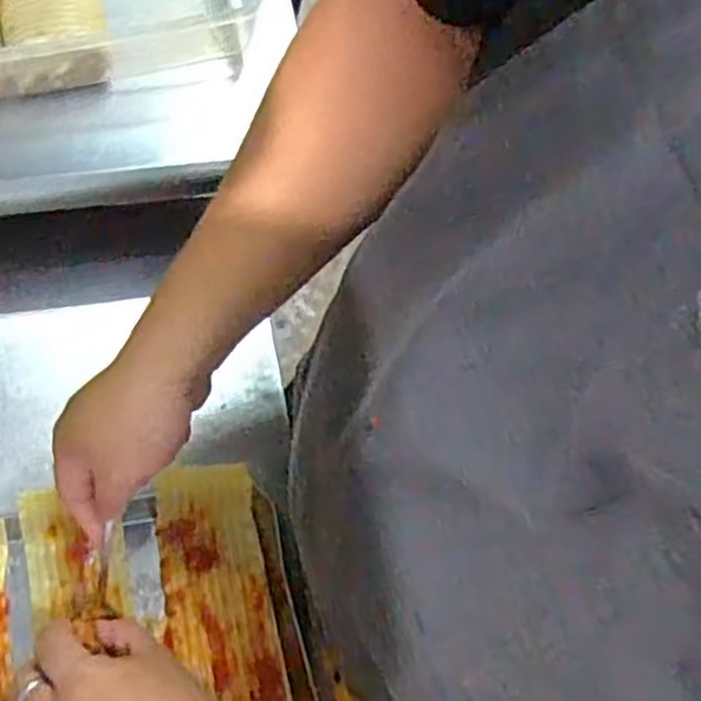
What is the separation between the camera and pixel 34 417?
59.1 centimetres

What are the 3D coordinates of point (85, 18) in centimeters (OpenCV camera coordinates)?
(-20.6, -26.0, 58.3)

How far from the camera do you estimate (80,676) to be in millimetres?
435

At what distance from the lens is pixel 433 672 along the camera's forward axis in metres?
0.316

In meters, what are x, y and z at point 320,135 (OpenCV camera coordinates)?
(-0.017, -0.109, 0.407)

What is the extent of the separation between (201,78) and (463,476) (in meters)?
0.455

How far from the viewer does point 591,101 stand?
24.5 cm

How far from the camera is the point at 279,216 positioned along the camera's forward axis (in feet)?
1.360

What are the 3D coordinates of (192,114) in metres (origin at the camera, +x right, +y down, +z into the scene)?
(-0.127, -0.187, 0.612)

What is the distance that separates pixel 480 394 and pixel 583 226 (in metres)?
0.059

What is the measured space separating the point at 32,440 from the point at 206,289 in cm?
26.0

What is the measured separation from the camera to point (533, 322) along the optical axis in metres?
0.258

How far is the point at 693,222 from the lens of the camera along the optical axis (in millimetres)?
232

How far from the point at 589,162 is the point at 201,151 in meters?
0.412

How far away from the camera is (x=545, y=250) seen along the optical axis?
0.830 ft

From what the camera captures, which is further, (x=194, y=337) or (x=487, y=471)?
(x=194, y=337)

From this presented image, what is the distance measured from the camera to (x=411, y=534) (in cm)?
29.4

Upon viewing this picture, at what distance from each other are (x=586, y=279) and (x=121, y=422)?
0.281 metres

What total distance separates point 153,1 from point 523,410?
515 mm
